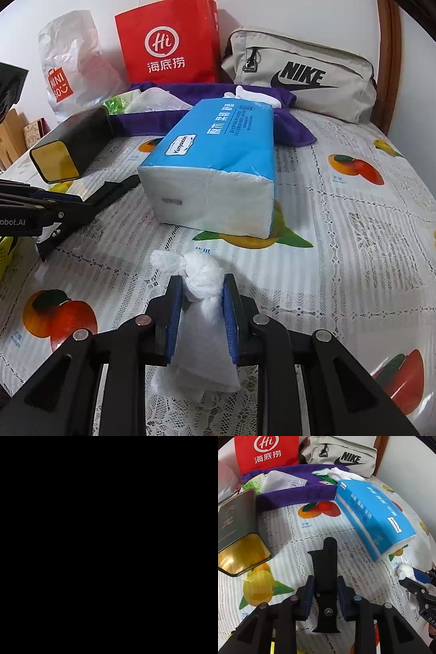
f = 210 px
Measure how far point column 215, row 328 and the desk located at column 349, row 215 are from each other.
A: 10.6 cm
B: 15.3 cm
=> B
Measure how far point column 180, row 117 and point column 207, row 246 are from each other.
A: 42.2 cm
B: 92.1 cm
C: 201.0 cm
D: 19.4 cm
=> D
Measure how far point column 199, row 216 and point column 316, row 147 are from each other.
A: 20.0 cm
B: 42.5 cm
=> A
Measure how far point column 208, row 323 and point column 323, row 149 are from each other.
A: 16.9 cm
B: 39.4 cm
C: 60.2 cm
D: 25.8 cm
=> D
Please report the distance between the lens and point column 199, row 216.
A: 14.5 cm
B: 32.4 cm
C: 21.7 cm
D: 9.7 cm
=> A
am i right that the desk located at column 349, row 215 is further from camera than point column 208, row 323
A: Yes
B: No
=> A
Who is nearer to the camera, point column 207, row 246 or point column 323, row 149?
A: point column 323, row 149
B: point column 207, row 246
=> B
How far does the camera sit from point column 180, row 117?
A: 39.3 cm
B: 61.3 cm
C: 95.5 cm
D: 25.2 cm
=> D
